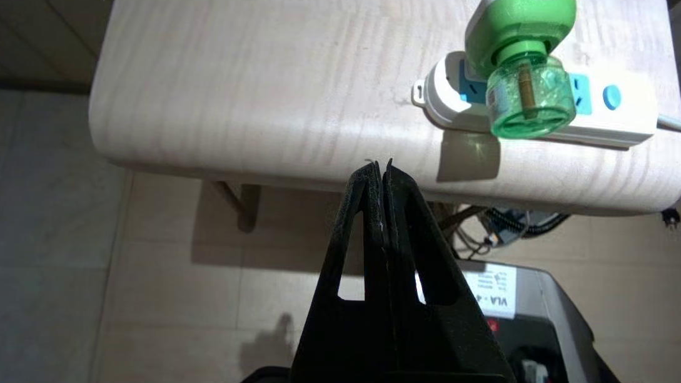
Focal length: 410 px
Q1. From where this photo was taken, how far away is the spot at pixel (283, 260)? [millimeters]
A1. Maybe 1123 millimetres.

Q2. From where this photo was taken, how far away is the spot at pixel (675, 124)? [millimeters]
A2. Maybe 318 millimetres.

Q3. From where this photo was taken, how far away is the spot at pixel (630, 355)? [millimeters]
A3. Maybe 1069 millimetres.

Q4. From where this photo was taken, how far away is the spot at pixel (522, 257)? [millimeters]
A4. Maybe 1087 millimetres.

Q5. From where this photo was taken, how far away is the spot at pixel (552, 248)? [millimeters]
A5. Maybe 1091 millimetres.

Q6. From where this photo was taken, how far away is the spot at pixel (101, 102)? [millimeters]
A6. Maybe 297 millimetres.

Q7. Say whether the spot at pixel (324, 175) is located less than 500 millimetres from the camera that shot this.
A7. yes

